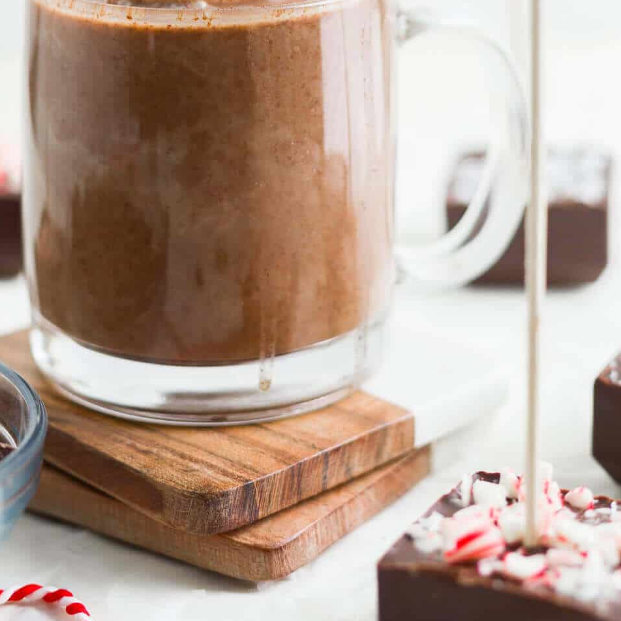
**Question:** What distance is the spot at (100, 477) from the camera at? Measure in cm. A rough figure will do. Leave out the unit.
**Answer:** 52

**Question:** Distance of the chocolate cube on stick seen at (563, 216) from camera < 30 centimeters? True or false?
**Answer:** false

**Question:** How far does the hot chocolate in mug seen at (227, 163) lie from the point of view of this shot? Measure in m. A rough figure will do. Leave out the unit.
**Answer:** 0.51

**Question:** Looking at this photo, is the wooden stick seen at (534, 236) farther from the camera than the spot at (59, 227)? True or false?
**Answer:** false

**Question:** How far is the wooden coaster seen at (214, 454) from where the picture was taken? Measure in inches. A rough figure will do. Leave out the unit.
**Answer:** 20

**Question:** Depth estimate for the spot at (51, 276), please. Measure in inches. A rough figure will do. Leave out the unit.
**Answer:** 21

